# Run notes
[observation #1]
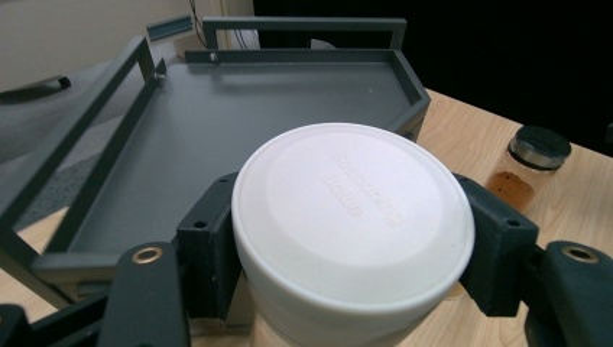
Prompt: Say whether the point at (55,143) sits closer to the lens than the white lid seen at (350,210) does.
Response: No.

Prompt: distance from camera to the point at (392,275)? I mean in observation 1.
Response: About 5.4 centimetres.

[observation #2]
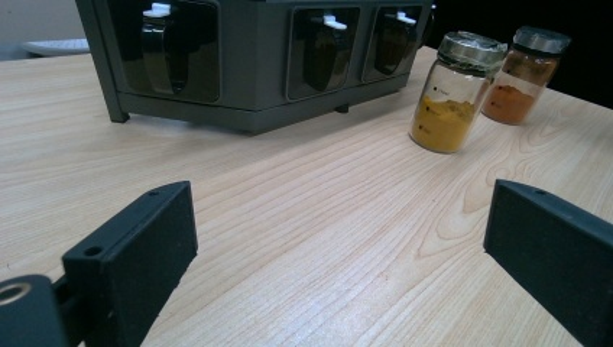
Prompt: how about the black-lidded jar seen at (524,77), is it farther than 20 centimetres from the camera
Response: Yes.

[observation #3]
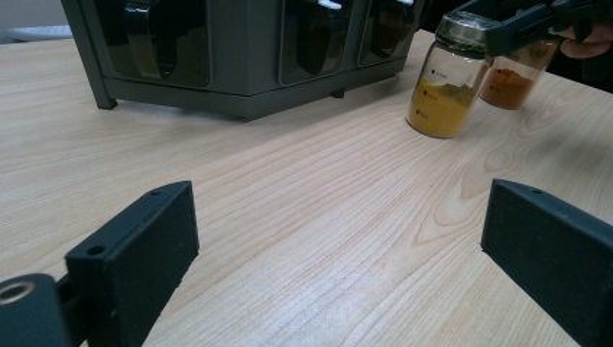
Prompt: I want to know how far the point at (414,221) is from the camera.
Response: About 22.1 centimetres.

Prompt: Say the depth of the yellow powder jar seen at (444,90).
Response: About 29.2 centimetres.

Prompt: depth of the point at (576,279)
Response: About 6.8 centimetres.

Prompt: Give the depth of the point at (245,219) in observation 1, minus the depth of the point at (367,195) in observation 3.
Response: -17.6 centimetres.

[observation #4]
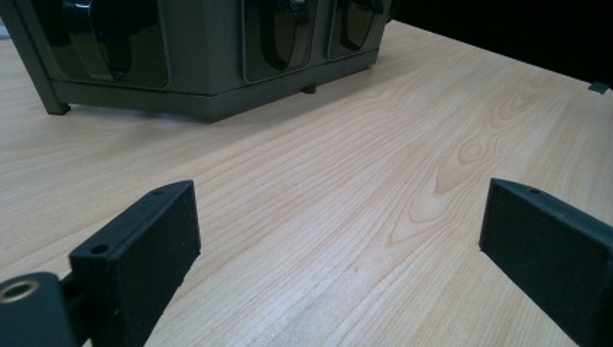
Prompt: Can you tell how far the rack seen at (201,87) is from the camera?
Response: About 25.2 centimetres.

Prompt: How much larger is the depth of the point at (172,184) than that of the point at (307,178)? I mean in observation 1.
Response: About 18.9 centimetres.

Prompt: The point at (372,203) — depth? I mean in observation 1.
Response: About 6.4 centimetres.

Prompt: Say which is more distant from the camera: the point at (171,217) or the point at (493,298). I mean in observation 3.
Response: The point at (493,298).

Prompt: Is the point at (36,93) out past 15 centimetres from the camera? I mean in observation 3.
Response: Yes.

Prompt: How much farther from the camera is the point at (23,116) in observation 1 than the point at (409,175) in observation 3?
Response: 137.1 centimetres.

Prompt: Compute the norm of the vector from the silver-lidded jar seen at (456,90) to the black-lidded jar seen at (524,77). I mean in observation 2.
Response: About 14.4 centimetres.

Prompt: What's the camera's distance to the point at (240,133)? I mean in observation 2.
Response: About 30.8 centimetres.

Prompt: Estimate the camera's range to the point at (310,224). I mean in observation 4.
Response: About 20.4 centimetres.

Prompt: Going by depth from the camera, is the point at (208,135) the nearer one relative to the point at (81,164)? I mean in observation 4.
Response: No.

